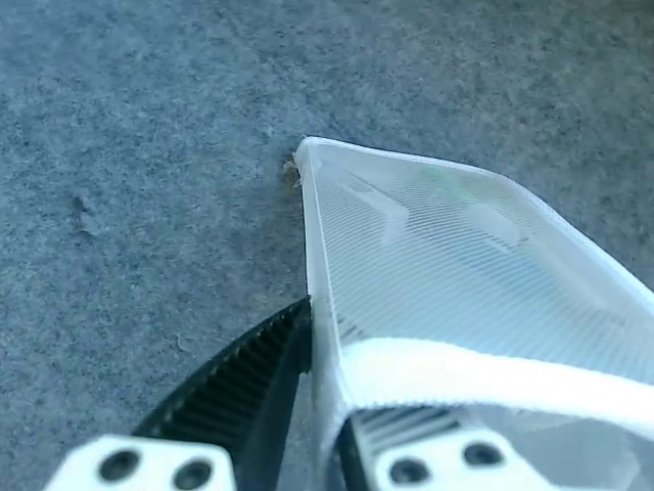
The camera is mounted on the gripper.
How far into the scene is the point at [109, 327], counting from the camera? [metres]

It's roughly 0.265 metres from the lens.

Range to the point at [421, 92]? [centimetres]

Somewhere near 29.4 centimetres.

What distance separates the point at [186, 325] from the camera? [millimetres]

268 millimetres, roughly.

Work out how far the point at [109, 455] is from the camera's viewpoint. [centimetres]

About 7.5 centimetres.

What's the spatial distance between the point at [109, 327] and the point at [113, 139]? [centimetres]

That's roughly 11.1 centimetres.

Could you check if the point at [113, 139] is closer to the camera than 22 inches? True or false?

true

